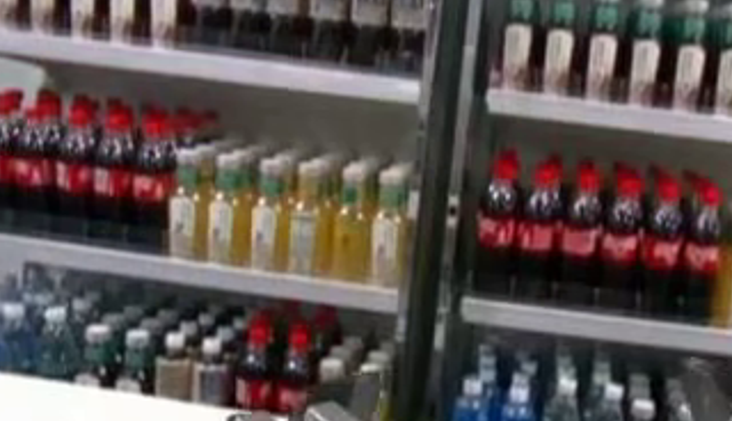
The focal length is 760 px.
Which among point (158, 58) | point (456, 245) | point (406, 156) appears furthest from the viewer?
point (406, 156)

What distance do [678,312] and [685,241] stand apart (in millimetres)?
125

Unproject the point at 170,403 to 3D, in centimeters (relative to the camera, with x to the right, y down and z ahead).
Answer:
(-14.7, 15.0, 62.7)

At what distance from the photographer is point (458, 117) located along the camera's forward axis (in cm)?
118.9

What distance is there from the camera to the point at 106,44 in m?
1.415

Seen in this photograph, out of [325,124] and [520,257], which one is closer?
[520,257]

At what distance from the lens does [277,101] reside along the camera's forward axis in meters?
1.669

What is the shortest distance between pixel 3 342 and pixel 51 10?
1.996ft

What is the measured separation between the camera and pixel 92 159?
145.8cm

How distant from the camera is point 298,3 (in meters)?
1.379

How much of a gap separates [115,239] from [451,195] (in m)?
0.637

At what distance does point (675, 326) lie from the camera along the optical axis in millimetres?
1196

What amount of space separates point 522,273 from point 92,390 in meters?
0.809

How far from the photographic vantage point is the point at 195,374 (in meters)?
1.421

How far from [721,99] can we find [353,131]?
762 millimetres

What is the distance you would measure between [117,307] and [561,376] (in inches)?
35.41

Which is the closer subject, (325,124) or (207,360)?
(207,360)

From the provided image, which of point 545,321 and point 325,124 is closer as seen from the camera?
point 545,321

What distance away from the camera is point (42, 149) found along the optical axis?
58.18 inches

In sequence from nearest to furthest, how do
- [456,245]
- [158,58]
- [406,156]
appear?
[456,245] → [158,58] → [406,156]

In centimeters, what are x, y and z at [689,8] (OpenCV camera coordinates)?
(54.7, -34.6, 121.4)

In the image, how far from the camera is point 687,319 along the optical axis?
122.2cm

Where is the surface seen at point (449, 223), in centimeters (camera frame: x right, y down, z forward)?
(13.5, 2.0, 120.3)
